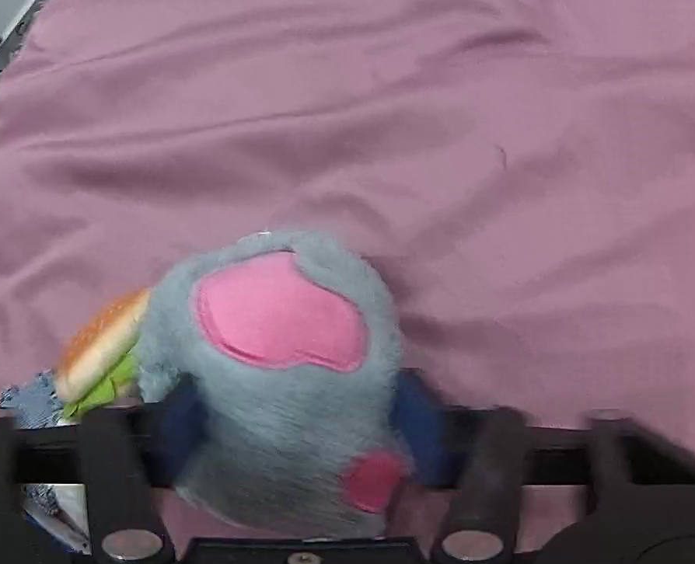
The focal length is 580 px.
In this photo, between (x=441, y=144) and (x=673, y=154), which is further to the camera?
(x=441, y=144)

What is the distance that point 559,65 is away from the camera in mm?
195

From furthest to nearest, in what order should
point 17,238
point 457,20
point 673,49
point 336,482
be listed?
point 17,238, point 457,20, point 673,49, point 336,482

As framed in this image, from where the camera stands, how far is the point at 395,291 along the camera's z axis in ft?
0.637

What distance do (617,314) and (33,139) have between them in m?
0.301

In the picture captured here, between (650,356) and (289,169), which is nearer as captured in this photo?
(650,356)

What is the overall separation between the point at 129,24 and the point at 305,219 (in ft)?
0.570

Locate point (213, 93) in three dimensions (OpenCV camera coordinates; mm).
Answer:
(-60, -84, 246)

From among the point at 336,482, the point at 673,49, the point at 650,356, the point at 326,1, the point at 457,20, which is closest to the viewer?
the point at 336,482

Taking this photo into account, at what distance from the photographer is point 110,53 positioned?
0.279m

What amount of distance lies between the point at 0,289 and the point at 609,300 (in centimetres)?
28.1

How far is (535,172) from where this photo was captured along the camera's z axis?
0.614 ft

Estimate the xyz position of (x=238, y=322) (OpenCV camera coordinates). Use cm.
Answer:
(-2.6, 1.0, 13.6)

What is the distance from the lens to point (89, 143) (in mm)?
264

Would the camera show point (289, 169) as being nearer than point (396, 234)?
No

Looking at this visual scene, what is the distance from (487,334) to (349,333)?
5.9 cm

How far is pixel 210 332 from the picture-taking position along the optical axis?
13.5 cm

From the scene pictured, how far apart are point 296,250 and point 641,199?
113mm

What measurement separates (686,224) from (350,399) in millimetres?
121

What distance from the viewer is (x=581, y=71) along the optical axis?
0.191m

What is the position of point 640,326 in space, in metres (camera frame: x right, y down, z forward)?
(0.090, 0.015, 0.161)

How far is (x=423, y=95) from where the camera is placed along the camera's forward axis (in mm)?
211

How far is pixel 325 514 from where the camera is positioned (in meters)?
0.137
